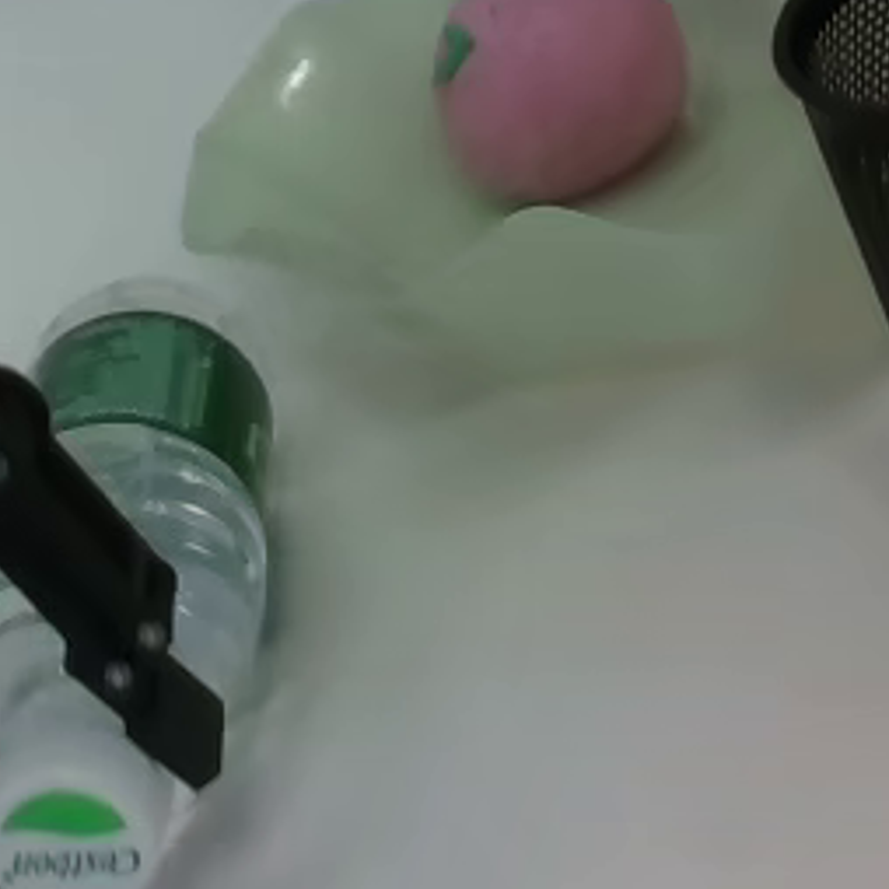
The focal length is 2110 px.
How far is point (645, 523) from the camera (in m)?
0.428
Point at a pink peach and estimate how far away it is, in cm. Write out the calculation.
Pixel: (565, 71)
Endpoints: (435, 75), (687, 75)
Size in the image = 687 − 435 = 252 px
Actual size ≈ 6.2 cm
Depth = focal length × actual size / size in the image = 2110 × 6.2 / 252 = 51.9 cm
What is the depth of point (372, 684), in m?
0.427
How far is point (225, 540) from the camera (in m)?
0.418
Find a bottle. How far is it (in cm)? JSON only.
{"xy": [166, 474], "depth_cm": 42.2}
